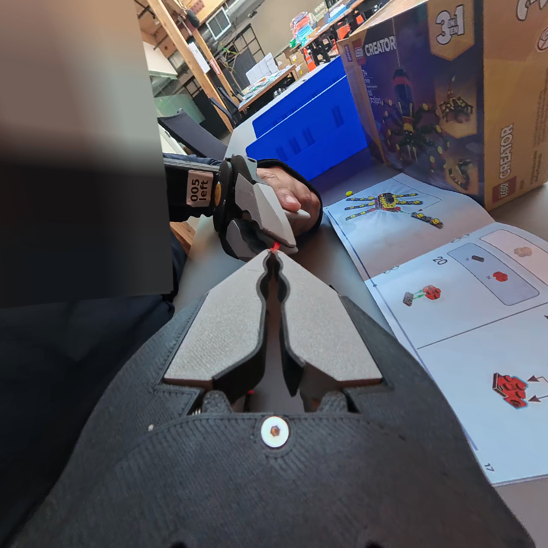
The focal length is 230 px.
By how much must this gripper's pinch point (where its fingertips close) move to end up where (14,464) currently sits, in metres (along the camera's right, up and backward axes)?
(-0.194, -0.157, -0.020)

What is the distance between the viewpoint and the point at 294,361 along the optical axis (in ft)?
0.23

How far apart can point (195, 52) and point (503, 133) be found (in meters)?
6.05

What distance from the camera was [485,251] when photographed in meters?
0.16

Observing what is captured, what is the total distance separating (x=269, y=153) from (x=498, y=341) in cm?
34.7

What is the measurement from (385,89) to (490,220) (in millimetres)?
148

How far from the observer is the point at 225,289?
0.326 ft

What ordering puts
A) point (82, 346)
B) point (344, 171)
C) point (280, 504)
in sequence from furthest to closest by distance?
point (344, 171) > point (82, 346) > point (280, 504)

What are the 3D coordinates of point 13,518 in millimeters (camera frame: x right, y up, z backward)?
(-190, -179, -168)

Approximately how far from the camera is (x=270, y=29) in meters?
4.97

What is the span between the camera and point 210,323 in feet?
0.27

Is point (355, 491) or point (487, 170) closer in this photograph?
point (355, 491)

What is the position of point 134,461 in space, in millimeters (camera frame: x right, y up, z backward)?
(-27, -37, -45)

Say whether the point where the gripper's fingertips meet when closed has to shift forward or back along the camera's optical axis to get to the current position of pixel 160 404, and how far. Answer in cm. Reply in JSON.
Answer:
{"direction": "back", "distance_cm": 9.4}

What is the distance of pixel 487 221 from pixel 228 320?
0.684 ft

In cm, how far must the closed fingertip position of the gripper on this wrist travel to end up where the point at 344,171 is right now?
26.7

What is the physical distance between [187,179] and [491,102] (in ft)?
0.79

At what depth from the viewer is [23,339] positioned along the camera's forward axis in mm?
194

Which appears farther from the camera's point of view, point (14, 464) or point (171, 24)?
point (171, 24)

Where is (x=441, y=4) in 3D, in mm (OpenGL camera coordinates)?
(91, 146, -125)

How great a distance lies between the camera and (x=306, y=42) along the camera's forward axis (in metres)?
4.04

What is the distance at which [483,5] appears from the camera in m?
0.11

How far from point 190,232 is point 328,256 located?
3.539 ft

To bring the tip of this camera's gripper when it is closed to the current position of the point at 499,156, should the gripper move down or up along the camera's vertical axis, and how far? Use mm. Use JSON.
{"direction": "up", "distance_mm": 65}

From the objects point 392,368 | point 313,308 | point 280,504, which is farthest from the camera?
point 313,308

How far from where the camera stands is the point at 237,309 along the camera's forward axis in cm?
8.8

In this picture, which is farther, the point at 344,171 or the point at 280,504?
the point at 344,171
